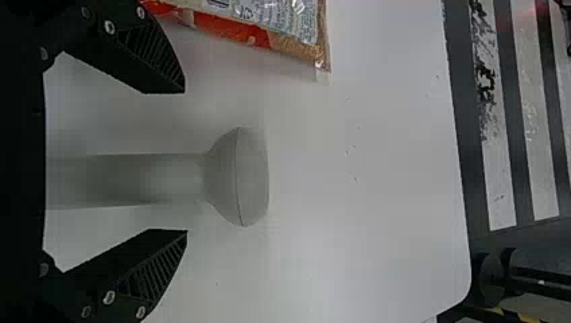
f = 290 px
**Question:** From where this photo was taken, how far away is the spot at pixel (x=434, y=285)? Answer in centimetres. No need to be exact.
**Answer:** The depth is 37 centimetres.

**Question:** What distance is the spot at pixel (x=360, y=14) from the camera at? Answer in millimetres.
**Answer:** Close to 351 millimetres.

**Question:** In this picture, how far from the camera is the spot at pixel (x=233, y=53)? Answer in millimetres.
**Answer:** 257 millimetres, roughly.

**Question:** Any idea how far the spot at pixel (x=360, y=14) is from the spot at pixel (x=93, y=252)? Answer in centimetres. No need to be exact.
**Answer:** Estimated: 36 centimetres.

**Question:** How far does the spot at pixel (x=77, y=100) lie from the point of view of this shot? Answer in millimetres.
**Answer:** That's 194 millimetres.

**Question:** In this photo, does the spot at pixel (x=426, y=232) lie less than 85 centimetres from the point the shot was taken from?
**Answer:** yes

